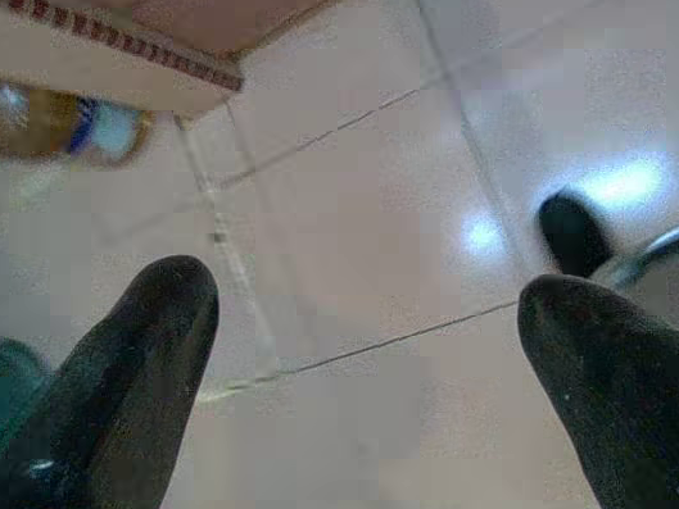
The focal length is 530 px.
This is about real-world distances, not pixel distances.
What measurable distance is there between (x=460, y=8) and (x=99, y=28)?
1.297ft

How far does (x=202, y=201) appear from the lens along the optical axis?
0.749 m

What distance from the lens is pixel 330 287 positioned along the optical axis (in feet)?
2.325

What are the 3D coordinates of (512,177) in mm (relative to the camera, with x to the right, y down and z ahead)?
(206, -92, 625)

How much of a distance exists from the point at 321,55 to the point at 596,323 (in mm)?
660

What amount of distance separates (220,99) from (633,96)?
0.506 meters

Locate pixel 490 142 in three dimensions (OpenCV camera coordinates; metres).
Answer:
(0.180, -0.133, 0.627)

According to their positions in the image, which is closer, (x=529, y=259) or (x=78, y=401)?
(x=78, y=401)

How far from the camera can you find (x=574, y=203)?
60.0 centimetres

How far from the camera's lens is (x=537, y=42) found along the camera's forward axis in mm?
599

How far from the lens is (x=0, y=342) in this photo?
91.2cm

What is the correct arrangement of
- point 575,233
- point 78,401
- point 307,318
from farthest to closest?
point 307,318 > point 575,233 > point 78,401

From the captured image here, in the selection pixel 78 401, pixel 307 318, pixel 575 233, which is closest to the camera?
pixel 78 401

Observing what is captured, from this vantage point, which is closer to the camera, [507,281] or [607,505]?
[607,505]

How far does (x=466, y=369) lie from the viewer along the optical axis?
2.157 feet

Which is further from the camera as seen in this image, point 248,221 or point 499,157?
point 248,221

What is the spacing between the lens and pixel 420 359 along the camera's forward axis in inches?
26.62

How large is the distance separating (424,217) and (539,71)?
0.212 m

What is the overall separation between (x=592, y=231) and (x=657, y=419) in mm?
590

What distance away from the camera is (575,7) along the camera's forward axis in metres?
0.583

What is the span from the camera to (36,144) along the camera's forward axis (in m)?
0.634

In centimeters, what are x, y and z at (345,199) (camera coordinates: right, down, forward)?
(0.8, -7.2, 69.0)

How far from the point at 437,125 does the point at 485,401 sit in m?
0.351
